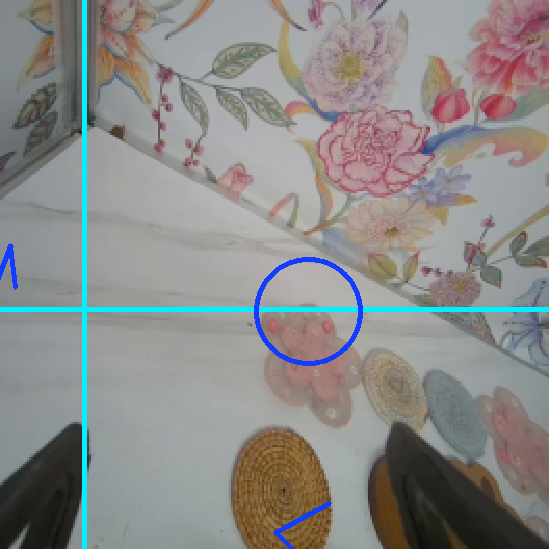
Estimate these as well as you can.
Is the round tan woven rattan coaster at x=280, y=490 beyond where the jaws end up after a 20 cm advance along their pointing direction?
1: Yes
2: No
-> 2
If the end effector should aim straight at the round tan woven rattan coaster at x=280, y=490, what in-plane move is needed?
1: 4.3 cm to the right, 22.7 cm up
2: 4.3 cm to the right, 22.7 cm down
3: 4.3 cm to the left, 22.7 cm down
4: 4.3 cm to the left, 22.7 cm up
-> 2
